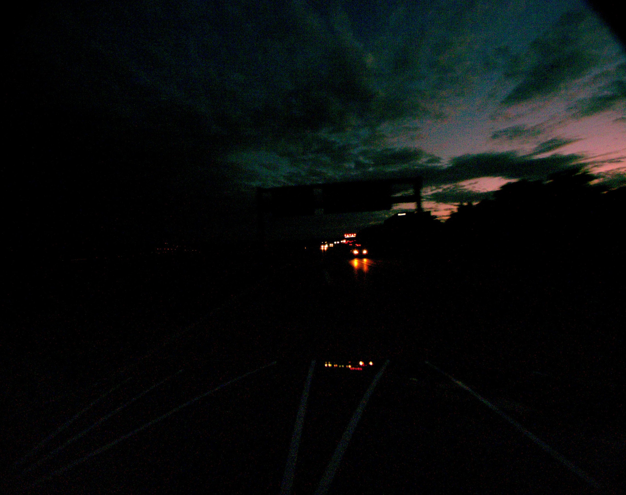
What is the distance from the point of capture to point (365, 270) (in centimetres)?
1480

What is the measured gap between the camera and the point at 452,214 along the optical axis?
61.8 metres

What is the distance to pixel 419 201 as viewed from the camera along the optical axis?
1124 inches

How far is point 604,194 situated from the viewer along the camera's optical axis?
29.4 meters

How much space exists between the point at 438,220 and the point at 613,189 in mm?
41590

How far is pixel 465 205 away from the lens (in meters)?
61.2

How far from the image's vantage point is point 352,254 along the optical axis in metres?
33.3

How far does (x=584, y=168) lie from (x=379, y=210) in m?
33.2

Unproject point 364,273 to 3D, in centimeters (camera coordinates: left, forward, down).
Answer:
(-299, 1311, 142)

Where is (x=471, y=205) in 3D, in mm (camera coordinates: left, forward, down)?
(-40043, 55985, -11273)

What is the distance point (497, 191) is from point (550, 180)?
9063 millimetres

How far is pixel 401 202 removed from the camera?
1137 inches

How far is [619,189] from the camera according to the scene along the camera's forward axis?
2958 cm

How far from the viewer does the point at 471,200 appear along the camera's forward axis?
2209 inches

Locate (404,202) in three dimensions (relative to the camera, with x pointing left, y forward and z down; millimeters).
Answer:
(-11798, 28876, -6181)
